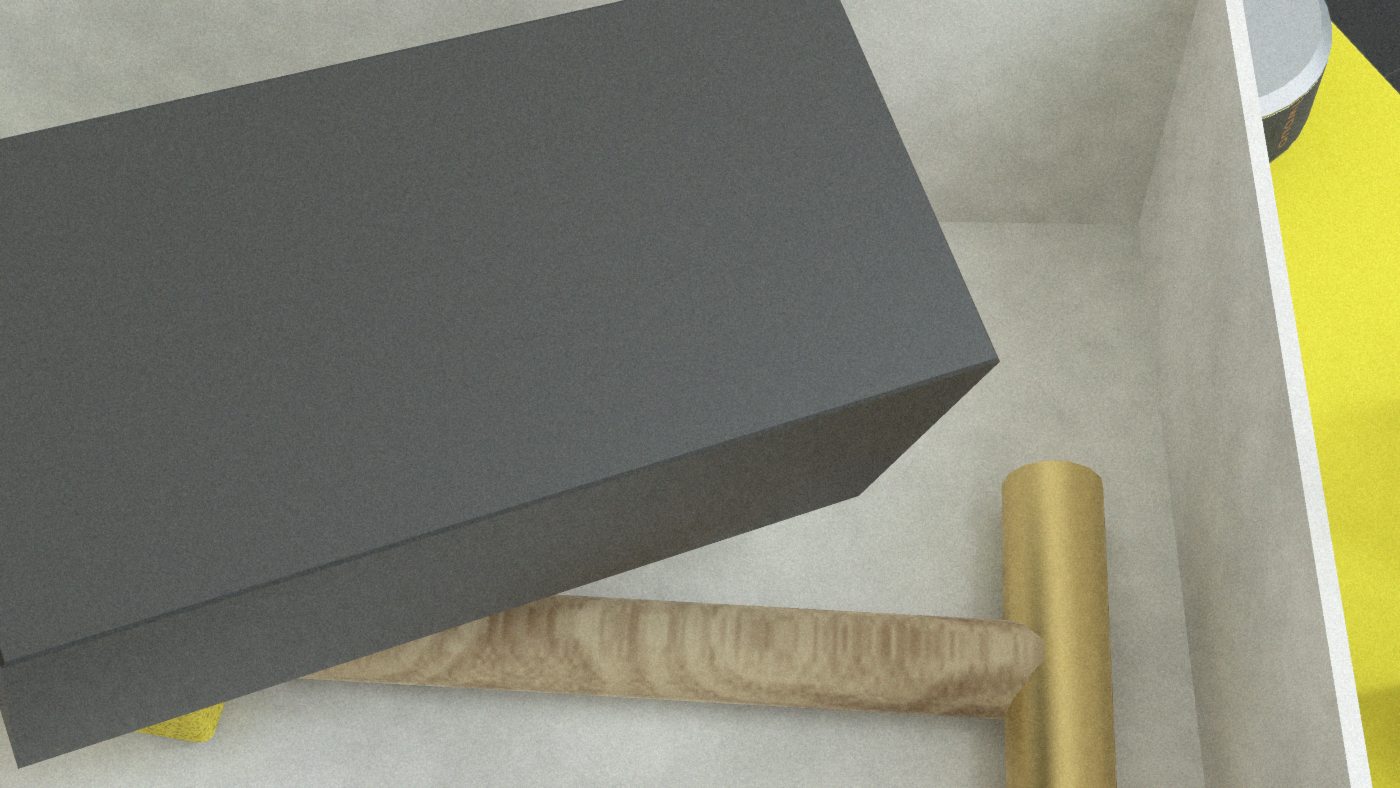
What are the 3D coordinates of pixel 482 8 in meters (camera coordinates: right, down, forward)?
(-0.058, -0.102, 0.575)

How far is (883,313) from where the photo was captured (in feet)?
1.47

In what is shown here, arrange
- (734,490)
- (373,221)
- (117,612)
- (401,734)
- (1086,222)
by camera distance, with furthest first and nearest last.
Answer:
(1086,222)
(401,734)
(734,490)
(373,221)
(117,612)

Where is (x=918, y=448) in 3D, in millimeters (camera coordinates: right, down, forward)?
(61, 15, 601)

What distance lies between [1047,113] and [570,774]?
8.84 inches

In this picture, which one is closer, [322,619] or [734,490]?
[322,619]

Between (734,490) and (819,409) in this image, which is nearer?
(819,409)

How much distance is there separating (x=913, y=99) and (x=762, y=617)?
0.509 ft

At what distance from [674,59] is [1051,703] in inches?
7.36

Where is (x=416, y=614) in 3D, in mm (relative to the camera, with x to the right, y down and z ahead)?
(-61, 47, 467)

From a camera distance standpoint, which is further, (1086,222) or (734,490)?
(1086,222)

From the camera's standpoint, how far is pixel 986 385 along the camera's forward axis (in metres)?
0.61

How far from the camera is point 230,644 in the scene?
427 millimetres

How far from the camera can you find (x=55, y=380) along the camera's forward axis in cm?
39.8

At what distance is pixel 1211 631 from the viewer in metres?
0.54

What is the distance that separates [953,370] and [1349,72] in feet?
0.98

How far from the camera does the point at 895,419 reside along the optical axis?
46.5 cm

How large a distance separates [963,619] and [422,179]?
7.72 inches

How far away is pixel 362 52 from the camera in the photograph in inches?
23.22

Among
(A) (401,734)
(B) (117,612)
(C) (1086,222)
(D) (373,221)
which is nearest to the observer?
(B) (117,612)

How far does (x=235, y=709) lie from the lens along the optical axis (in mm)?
557

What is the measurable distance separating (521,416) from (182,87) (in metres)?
0.23

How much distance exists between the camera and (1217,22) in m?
0.54
